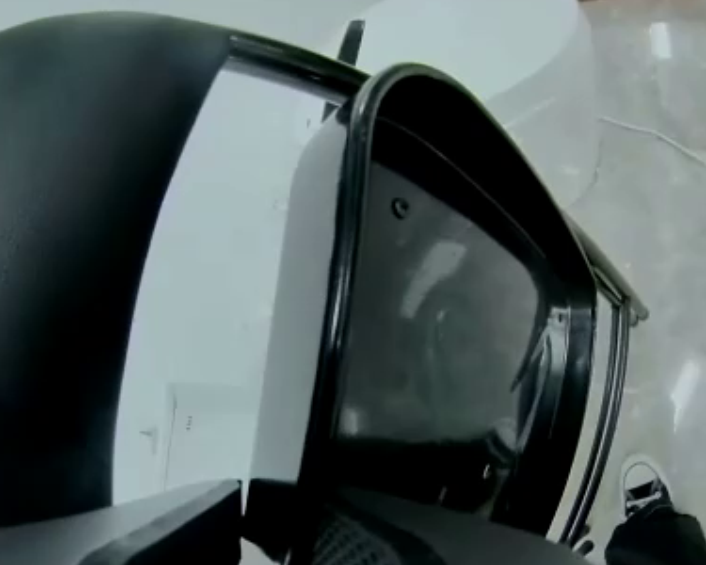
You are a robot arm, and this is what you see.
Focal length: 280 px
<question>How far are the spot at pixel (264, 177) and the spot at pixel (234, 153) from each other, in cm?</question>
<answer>12.2 cm</answer>
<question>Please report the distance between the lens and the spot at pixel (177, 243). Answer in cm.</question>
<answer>76.6 cm</answer>
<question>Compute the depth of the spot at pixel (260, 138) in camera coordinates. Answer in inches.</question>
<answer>33.5 in</answer>
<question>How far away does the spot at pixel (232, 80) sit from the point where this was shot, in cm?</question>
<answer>76.2 cm</answer>
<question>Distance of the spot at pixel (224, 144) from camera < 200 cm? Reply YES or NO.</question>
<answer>YES</answer>
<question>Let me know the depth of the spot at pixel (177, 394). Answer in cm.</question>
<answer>58.7 cm</answer>
